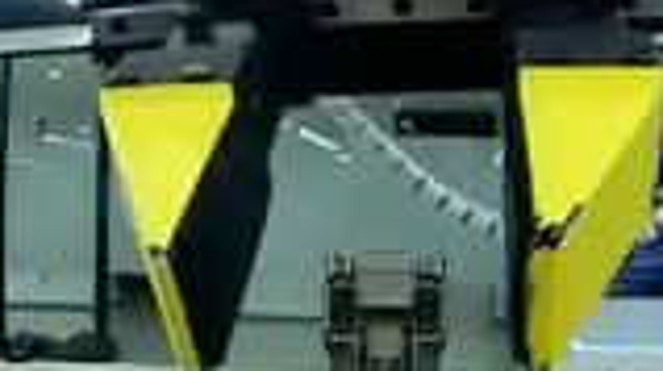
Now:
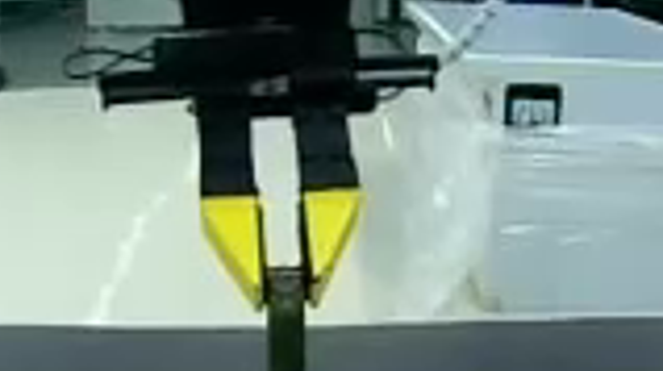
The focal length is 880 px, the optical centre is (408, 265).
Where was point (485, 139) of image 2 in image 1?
out of view
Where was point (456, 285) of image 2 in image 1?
out of view
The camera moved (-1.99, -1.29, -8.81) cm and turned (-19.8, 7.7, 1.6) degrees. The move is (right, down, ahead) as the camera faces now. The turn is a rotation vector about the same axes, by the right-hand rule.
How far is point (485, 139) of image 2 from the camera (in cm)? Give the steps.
In image 1: out of view, so can't triangulate
Depth ~ 248.8 cm
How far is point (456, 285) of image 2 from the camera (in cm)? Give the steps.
In image 1: out of view, so can't triangulate
Depth ~ 278.7 cm
